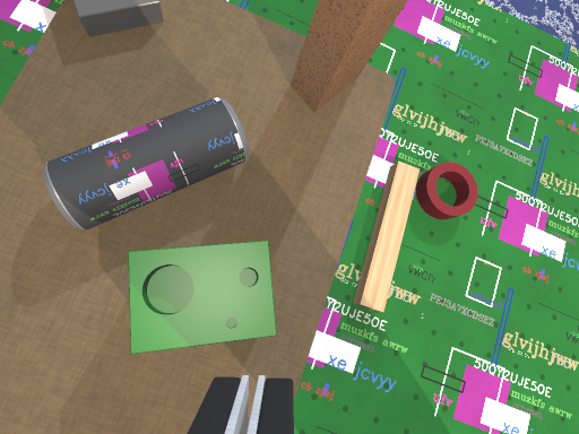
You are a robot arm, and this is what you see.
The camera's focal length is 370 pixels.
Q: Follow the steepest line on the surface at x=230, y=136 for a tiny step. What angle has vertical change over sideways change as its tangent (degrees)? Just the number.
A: 29
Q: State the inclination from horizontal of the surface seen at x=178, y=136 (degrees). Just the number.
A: 1
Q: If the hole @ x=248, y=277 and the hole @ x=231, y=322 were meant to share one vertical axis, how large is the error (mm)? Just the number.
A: 28
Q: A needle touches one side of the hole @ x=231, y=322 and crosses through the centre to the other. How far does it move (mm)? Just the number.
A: 6
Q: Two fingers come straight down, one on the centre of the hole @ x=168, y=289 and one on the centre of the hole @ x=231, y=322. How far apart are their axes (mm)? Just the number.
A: 41
